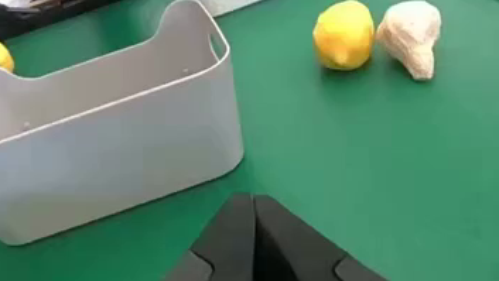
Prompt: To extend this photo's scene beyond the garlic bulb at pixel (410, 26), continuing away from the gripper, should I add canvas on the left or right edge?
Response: Right.

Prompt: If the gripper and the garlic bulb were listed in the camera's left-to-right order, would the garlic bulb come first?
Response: No.

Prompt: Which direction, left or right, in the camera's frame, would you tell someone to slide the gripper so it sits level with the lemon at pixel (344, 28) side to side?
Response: Right.

